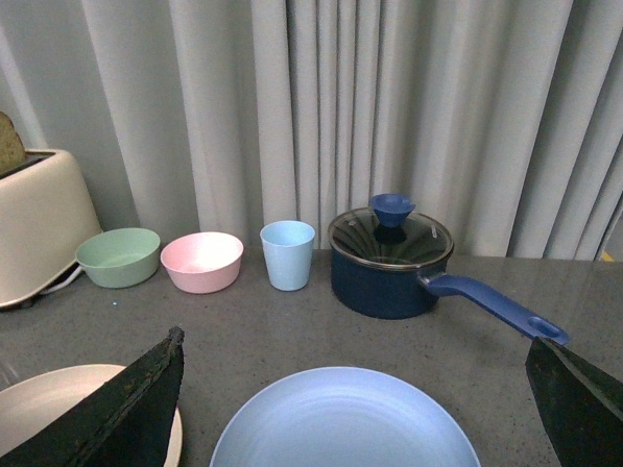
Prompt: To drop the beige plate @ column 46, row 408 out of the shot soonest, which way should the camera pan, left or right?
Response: right

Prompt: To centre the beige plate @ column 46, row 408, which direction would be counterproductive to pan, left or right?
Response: right

